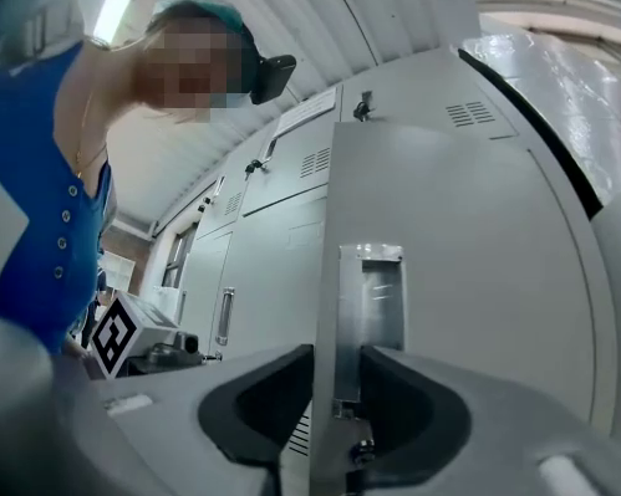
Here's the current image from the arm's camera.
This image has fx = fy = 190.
distance from camera to the surface at (373, 112) (meters):
0.320
depth of the surface at (225, 165) (meters):
0.762
the surface at (373, 112) distance from the surface at (187, 157) (meters):
2.672
the surface at (417, 113) z-depth (meters):
0.257
